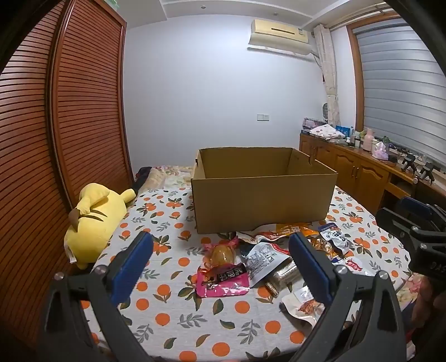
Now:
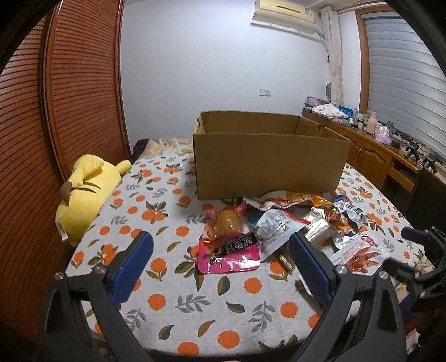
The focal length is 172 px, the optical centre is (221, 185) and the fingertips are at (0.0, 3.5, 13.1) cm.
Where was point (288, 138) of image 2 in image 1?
[278, 178]
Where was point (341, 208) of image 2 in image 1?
[328, 237]
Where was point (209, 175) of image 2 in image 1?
[207, 213]
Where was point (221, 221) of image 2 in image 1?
[216, 254]
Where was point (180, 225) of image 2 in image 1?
[182, 256]
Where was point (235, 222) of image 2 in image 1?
[228, 255]
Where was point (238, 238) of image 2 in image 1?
[230, 268]
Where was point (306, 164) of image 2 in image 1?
[294, 199]
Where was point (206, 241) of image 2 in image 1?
[204, 271]
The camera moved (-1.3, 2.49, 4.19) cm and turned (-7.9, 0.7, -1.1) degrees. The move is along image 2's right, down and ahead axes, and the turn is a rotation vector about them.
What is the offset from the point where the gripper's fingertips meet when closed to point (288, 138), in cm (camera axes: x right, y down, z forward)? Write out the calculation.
Match in image 1: (278, 178)
Lens distortion: too large to triangulate
Estimated depth ≈ 25.2 cm
Right of the camera ≈ 10.7 cm
Down from the camera ≈ -7.4 cm
From the fingertips = (right, down, depth) - fingertips = (10.7, -7.4, 25.2) - (0.0, 3.5, 13.1) = (10.7, -10.9, 12.1) cm
Between the fingers? no
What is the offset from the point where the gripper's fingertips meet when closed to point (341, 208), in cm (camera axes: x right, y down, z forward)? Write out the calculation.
Match in image 1: (328, 237)
Lens distortion: too large to triangulate
Estimated depth ≈ 26.2 cm
Right of the camera ≈ 22.5 cm
Down from the camera ≈ 4.4 cm
From the fingertips = (right, down, depth) - fingertips = (22.5, 4.4, 26.2) - (0.0, 3.5, 13.1) = (22.5, 0.9, 13.1) cm
Between the fingers? no
